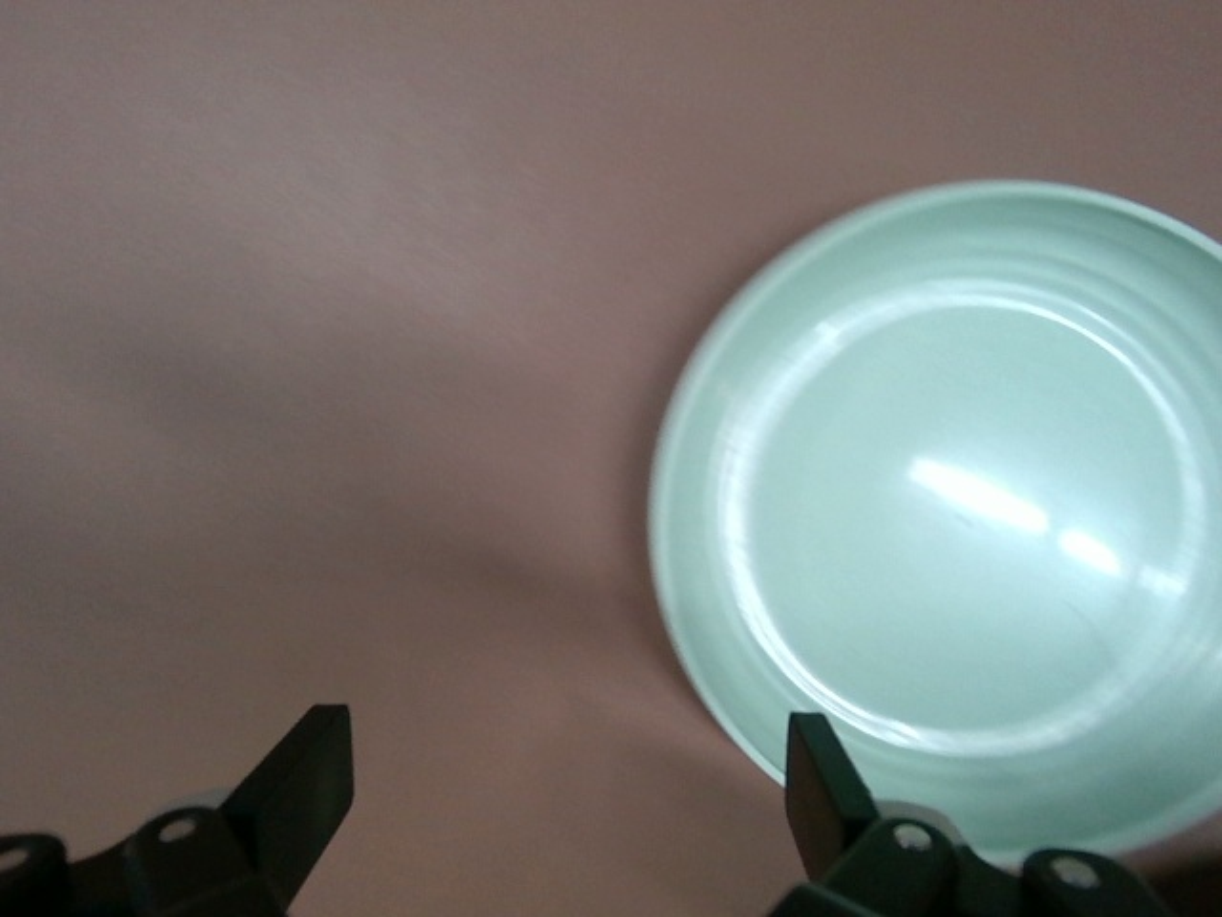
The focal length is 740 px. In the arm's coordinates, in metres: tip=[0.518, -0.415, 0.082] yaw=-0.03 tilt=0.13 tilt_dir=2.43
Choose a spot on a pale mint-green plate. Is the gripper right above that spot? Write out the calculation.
Pale mint-green plate: at (936, 501)
Spot straight below the gripper: (612, 647)
Error right in the picture: about 0.105 m
Error up in the picture: about 0.049 m
Picture right, in the arm's axes = (cos(yaw), sin(yaw)) = (cos(-0.03), sin(-0.03)) = (1.000, -0.030)
Picture up, in the arm's axes = (-sin(yaw), cos(yaw)) = (0.030, 1.000)
Move = error right * picture right + error up * picture up = 0.105 * (1.000, -0.030) + 0.049 * (0.030, 1.000) = (0.106, 0.046) m
Goal = tip + move = (0.518, -0.415) + (0.106, 0.046) = (0.624, -0.369) m
Distance to move = sqrt(0.106^2 + 0.046^2) = 0.116 m
Lined up (within 0.02 m)? 0.116 >= 0.02, so no
